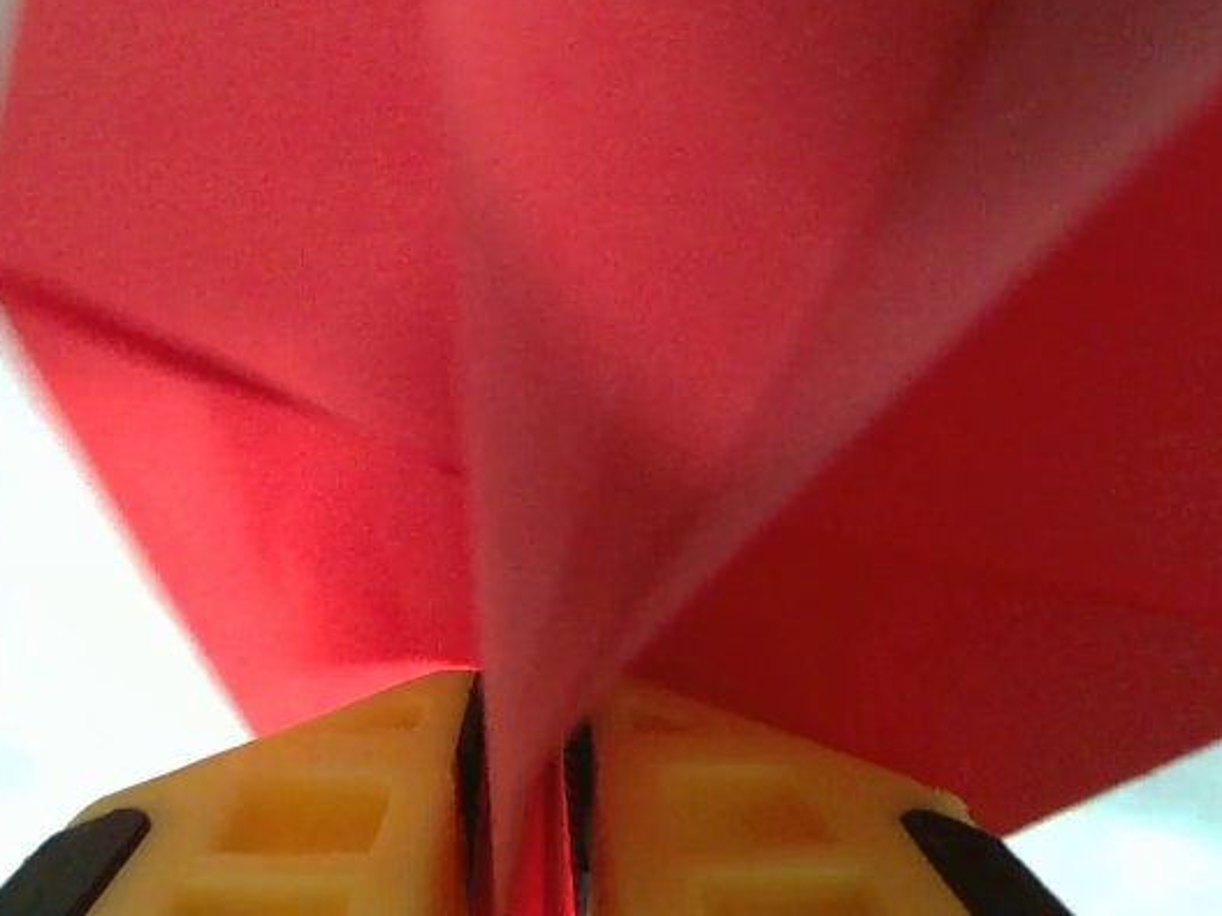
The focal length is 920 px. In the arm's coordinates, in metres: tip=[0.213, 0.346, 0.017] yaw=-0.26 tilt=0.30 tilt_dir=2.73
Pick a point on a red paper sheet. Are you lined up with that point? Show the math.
Red paper sheet: at (710, 103)
Where the gripper would land: (529, 710)
Error right in the picture ~ 0.012 m
Error up in the picture ~ 0.059 m
Picture right, in the arm's axes = (cos(yaw), sin(yaw)) = (cos(-0.26), sin(-0.26)) = (0.966, -0.257)
Picture up, in the arm's axes = (-sin(yaw), cos(yaw)) = (0.257, 0.966)
Move = error right * picture right + error up * picture up = 0.012 * (0.966, -0.257) + 0.059 * (0.257, 0.966) = (0.027, 0.054) m
Goal = tip + move = (0.213, 0.346) + (0.027, 0.054) = (0.240, 0.400) m
Distance to move = sqrt(0.027**2 + 0.054**2) = 0.060 m
Lined up (within 0.02 m)? 0.060 >= 0.02, so no
